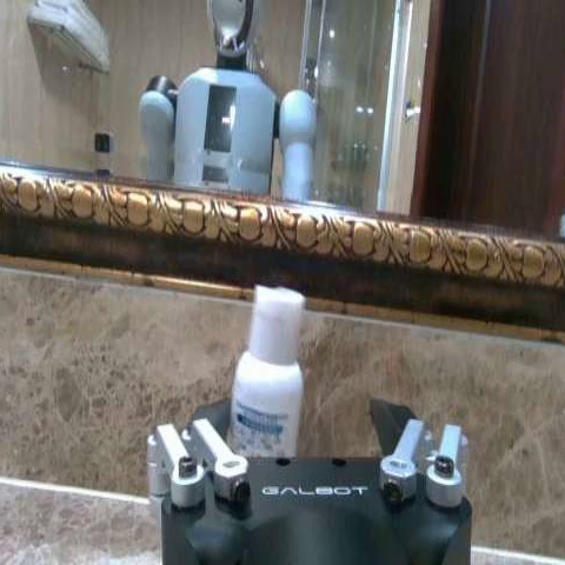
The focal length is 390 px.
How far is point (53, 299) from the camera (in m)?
0.285
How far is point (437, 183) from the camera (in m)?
1.392
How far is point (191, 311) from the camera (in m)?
0.283
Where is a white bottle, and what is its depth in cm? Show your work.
Position in the image: (267, 393)
Opposite edges: (237, 370), (302, 374)
Size in pixels = √((302 - 237)² + (374 - 370)²) = 65 px
Physical size ≈ 3.6 cm
Distance from the camera = focal length · physical size / size in pixels = 390 · 3.6 / 65 = 21.6 cm
